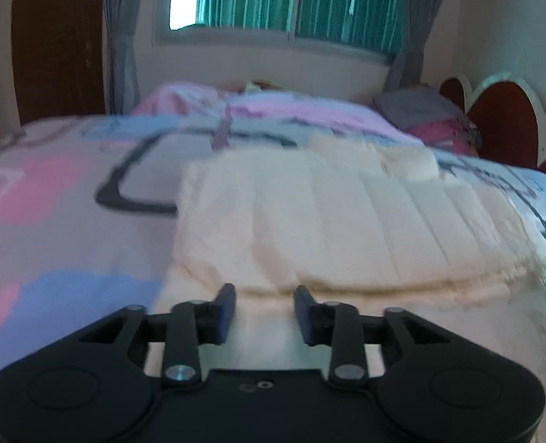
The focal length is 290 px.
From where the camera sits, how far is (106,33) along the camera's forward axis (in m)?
1.25

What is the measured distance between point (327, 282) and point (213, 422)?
180 mm

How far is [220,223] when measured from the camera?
259 millimetres

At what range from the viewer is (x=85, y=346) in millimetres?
62

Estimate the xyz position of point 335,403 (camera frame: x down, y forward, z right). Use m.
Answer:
(0.038, 0.051, 0.013)

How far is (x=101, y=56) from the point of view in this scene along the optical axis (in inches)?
54.27

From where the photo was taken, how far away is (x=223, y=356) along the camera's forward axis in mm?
157

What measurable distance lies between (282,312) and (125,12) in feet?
6.03

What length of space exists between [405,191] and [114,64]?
174.7 cm

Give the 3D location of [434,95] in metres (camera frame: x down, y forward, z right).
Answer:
(-0.777, 1.471, 1.003)

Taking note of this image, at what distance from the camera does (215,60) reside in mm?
1580

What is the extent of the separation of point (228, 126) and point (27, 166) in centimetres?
37.9

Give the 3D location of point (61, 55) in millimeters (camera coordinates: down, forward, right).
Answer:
(-1112, 1299, -1398)

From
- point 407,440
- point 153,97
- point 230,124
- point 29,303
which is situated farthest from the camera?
point 153,97

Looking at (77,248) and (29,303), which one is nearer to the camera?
(29,303)

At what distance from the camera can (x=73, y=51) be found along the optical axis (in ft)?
4.29

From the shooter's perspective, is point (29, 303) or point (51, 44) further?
point (51, 44)

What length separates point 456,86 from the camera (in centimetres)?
156.2

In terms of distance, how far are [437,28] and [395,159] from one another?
195.2 centimetres

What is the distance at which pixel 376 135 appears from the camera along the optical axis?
0.71 metres

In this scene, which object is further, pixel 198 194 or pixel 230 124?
pixel 230 124

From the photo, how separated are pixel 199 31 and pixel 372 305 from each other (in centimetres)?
184.0

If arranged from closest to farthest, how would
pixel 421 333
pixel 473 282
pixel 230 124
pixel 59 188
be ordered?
pixel 421 333, pixel 473 282, pixel 59 188, pixel 230 124
